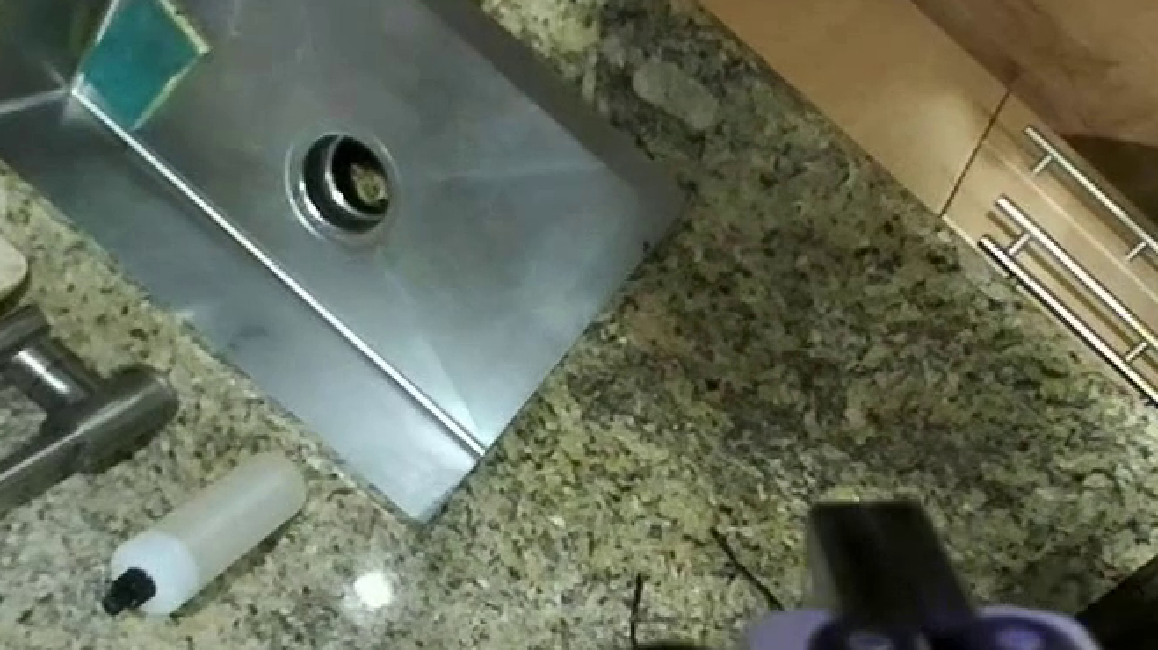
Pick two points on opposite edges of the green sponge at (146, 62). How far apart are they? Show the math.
Actual size ~ 7.6 cm
Opposite edges: (106, 28), (174, 87)
Size in the image = sqrt((174 - 106)**2 + (87 - 28)**2) = 90 px
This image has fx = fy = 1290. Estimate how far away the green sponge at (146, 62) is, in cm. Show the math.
Depth = focal length * actual size / size in the image = 1290 * 7.6 / 90 = 108.9 cm
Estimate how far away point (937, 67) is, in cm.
126.4
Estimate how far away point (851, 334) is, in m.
0.88
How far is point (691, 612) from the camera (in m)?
1.02
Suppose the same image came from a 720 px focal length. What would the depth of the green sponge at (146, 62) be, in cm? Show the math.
Depth = focal length * actual size / size in the image = 720 * 7.6 / 90 = 60.8 cm
